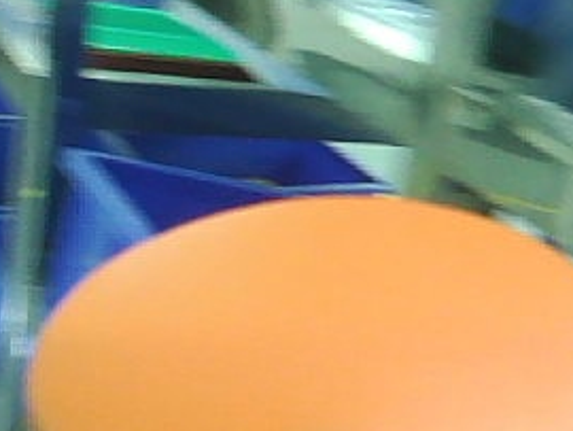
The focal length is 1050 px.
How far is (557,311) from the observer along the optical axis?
8.4 cm

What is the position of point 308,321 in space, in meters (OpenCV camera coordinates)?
(0.002, 0.008, 0.083)

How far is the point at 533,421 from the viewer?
0.074m

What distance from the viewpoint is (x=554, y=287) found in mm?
88

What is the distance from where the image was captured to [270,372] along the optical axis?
0.079 meters

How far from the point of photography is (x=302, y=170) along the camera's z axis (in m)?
2.358

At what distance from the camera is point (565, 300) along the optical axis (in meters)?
0.086

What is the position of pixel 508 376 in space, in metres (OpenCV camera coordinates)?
(0.017, 0.012, 0.078)

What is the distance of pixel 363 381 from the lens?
78mm

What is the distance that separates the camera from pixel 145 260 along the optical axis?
0.095m

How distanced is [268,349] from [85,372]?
1.4 cm

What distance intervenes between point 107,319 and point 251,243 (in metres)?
0.015

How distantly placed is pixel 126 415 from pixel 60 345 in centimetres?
1.1

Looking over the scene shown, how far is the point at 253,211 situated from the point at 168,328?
2.1 centimetres

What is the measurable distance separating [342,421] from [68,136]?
3.536 ft

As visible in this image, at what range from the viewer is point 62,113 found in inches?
43.55

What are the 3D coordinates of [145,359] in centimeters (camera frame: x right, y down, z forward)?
(-1.1, 1.1, 8.2)

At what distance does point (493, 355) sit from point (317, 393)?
14 millimetres
